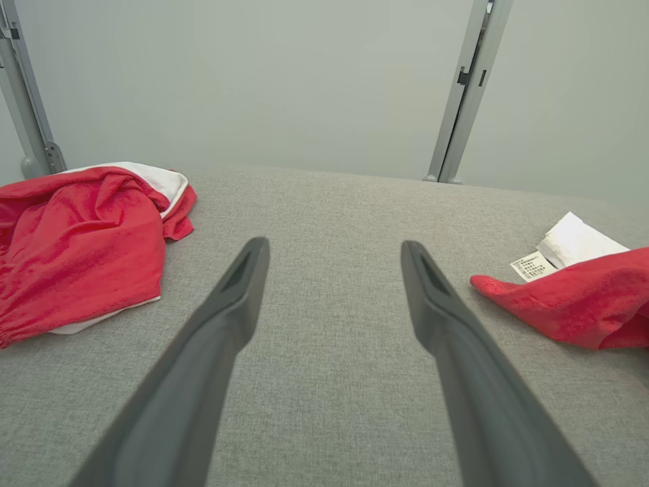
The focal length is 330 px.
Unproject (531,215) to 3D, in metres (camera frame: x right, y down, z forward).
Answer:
(0.263, -0.036, 0.415)

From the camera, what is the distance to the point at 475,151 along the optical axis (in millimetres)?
817

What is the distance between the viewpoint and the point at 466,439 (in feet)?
0.202

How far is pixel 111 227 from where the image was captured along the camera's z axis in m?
0.267

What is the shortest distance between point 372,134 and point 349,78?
5.58 inches

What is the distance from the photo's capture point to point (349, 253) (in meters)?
0.311

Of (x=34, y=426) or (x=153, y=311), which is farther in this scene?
(x=153, y=311)

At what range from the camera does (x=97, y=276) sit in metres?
0.230

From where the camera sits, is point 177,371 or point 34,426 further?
point 34,426

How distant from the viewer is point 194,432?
0.061m

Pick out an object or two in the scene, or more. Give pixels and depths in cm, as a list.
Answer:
- garment (622, 297): 21.6 cm
- label (530, 266): 31.8 cm

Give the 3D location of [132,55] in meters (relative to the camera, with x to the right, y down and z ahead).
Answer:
(-0.423, -0.414, 0.698)

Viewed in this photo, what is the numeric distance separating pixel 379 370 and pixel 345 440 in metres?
0.049

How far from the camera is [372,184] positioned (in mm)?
459

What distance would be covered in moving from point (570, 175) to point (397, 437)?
934 millimetres

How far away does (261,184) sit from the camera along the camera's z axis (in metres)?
0.423

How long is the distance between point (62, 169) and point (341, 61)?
76.1 cm

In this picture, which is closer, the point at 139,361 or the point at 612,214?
the point at 139,361
